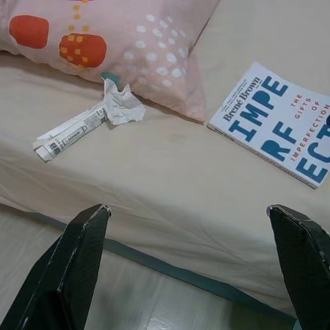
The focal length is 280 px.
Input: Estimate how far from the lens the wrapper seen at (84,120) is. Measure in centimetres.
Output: It's 45.2 centimetres away.
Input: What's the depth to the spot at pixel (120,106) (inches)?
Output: Close to 18.5 inches.
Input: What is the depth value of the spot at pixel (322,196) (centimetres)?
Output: That's 41.8 centimetres.
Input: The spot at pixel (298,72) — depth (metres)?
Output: Close to 0.565 metres.
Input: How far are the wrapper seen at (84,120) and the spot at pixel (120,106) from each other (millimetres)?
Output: I'd say 64 millimetres.
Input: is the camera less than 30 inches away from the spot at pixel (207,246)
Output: yes
